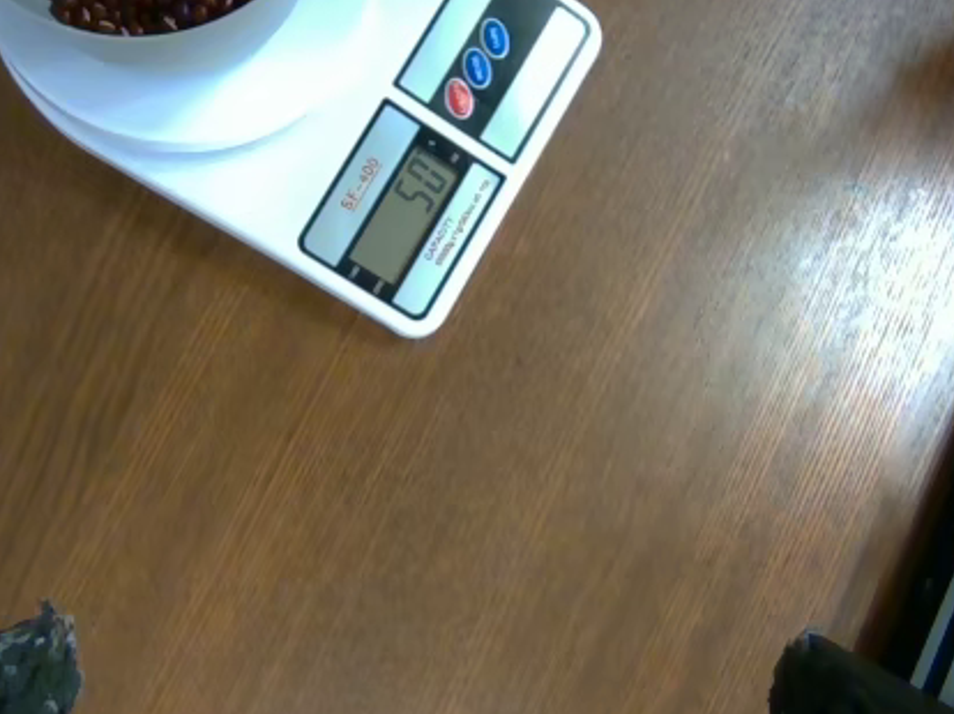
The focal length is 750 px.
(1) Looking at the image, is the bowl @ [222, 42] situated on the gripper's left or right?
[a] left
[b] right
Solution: a
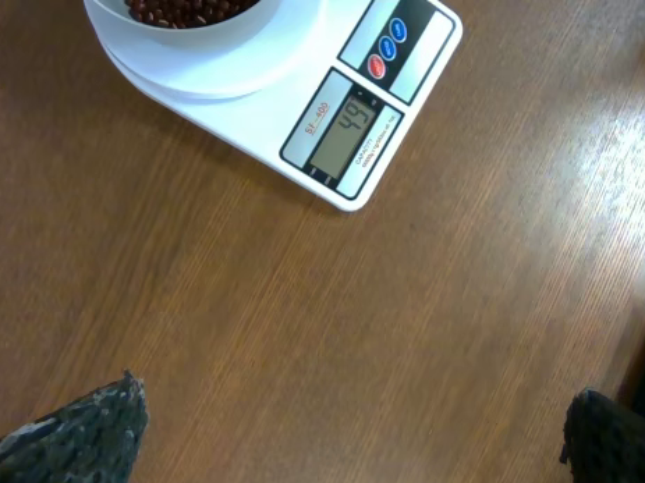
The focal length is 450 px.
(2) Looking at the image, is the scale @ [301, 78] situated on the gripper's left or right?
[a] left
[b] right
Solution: a
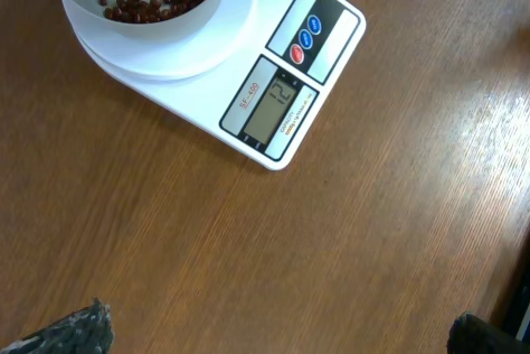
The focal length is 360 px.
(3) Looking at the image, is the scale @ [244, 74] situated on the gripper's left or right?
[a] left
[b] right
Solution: a
